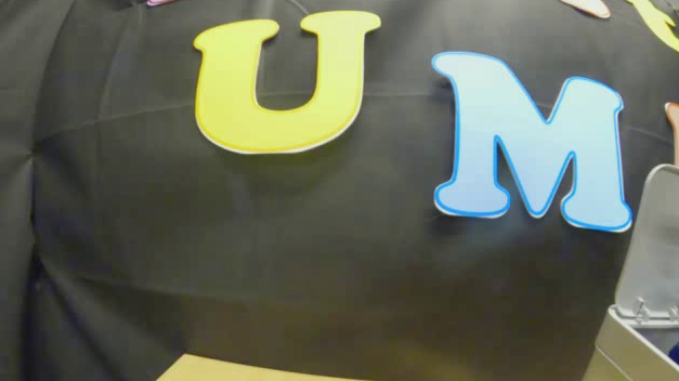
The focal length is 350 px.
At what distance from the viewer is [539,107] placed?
0.53 metres

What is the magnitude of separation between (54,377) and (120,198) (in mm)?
683

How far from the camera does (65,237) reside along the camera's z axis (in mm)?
641

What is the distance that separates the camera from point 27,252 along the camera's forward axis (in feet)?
2.05

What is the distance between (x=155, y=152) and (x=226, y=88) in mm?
195

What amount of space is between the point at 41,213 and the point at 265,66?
69.3 centimetres

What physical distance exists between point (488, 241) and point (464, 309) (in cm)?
13.8

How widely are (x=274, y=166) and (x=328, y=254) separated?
0.632 ft

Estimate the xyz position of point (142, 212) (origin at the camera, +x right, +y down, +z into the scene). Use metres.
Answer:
(-0.388, 0.029, 0.609)

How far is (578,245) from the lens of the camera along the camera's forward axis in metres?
0.50

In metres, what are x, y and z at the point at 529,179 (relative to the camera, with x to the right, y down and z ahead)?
(0.313, -0.041, 0.520)

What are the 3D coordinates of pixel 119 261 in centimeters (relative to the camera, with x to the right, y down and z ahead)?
(-46.7, 14.3, 61.6)

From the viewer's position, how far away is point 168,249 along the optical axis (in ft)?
1.97

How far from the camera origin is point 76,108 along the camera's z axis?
25.51 inches

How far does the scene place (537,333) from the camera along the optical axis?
1.655 feet

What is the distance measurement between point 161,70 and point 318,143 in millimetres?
390

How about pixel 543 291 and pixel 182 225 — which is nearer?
pixel 543 291

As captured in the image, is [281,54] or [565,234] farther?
[281,54]

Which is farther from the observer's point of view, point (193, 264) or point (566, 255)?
point (193, 264)

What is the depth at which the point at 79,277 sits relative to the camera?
0.63 m

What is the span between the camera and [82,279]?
631mm
